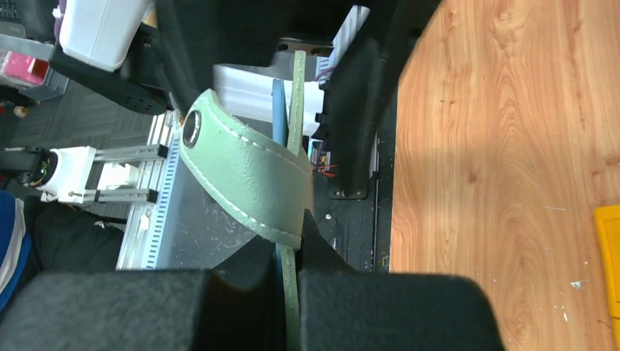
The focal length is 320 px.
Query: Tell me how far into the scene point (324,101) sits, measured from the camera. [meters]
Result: 0.422 meters
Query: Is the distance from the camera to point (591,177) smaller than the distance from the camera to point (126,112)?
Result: yep
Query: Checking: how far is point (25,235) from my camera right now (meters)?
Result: 0.769 meters
